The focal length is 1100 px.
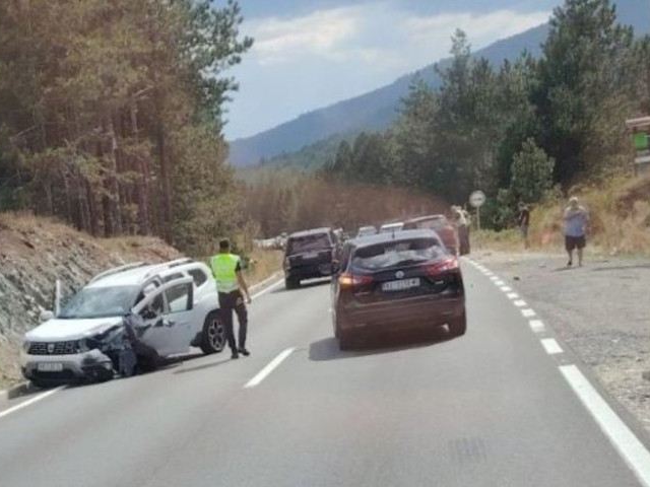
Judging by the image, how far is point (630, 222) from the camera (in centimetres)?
4109

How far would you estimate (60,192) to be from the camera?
1410 inches

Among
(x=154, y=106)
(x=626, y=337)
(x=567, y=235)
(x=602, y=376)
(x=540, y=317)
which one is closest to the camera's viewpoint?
(x=602, y=376)

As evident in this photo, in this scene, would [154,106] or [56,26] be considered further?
[154,106]

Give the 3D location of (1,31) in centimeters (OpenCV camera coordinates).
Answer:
(-930, -609, 3168)

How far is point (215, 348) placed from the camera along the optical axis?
59.7ft

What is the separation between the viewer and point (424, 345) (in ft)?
49.4

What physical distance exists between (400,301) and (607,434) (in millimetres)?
7289

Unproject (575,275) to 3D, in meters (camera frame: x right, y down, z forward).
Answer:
(5.74, 0.73, 25.02)

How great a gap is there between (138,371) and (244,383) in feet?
14.4

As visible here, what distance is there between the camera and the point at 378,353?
14.7 metres

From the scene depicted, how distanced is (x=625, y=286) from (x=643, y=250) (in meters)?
12.9

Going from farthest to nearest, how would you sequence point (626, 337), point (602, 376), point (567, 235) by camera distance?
point (567, 235) > point (626, 337) > point (602, 376)

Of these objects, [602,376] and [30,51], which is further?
[30,51]

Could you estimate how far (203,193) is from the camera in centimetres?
5480

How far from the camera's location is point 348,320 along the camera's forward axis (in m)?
15.1

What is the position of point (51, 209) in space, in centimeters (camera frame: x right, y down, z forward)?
(-863, -107, 3471)

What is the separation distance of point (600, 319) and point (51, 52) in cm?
2165

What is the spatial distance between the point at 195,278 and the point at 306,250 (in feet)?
47.6

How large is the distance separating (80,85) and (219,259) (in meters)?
15.7

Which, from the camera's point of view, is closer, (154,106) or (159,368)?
(159,368)

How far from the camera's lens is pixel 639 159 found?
162ft

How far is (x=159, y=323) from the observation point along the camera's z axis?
673 inches
